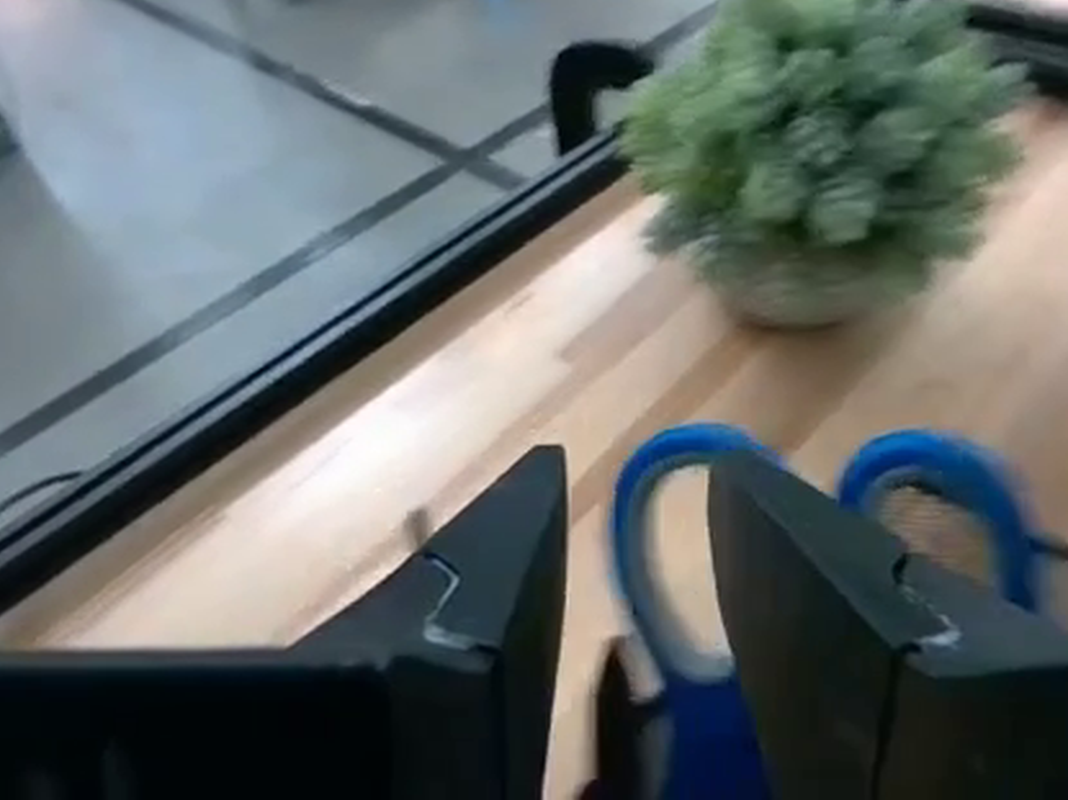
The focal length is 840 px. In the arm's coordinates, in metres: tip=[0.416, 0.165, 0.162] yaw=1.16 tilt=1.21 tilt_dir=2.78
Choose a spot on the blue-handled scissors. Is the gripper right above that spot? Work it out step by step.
Blue-handled scissors: pixel (708, 736)
Spot straight below the gripper: (677, 711)
Error right in the picture ~ 0.005 m
Error up in the picture ~ -0.004 m
Picture right, in the arm's axes = (cos(yaw), sin(yaw)) = (cos(1.16), sin(1.16)) = (0.399, 0.917)
Picture up, in the arm's axes = (-sin(yaw), cos(yaw)) = (-0.917, 0.399)
Move = error right * picture right + error up * picture up = 0.005 * (0.399, 0.917) + (-0.004) * (-0.917, 0.399) = (0.006, 0.003) m
Target = tip + move = (0.416, 0.165) + (0.006, 0.003) = (0.422, 0.168) m
Length of the move = sqrt(0.006**2 + 0.003**2) = 0.007 m
Lined up (within 0.02 m)? 0.007 < 0.02, so yes
